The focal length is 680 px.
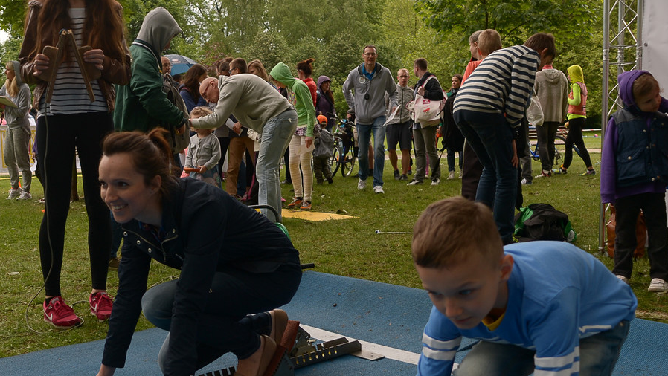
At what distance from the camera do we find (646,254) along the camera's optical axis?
19.3 feet

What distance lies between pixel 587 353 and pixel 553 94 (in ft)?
34.1

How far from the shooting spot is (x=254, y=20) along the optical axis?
44358 mm

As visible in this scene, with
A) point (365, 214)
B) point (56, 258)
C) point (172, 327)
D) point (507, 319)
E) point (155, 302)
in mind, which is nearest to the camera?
point (507, 319)

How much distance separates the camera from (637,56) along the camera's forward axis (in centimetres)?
580

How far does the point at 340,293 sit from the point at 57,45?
98.8 inches

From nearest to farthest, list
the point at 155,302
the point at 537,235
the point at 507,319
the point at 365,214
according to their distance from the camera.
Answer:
the point at 507,319, the point at 155,302, the point at 537,235, the point at 365,214

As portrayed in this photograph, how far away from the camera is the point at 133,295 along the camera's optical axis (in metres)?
2.87

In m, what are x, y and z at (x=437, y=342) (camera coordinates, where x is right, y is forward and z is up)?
(0.31, 2.07, -0.47)

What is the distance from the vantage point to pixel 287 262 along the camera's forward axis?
124 inches

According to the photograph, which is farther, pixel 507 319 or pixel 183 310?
pixel 183 310

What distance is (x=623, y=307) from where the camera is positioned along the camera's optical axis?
7.34 feet

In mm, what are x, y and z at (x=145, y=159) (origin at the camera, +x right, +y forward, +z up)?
(-739, 2618, 112)

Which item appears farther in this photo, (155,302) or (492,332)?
(155,302)

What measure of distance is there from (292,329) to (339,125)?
12.9 metres

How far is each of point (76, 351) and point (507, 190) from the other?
3.57 m

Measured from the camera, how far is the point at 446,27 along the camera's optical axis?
53.1 ft

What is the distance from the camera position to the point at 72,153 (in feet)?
13.4

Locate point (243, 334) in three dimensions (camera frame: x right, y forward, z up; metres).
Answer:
(-0.41, 3.07, -0.66)

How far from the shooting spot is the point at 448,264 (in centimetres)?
177

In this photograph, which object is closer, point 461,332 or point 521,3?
point 461,332

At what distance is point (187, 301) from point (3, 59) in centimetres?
4676

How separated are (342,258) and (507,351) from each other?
3827 millimetres
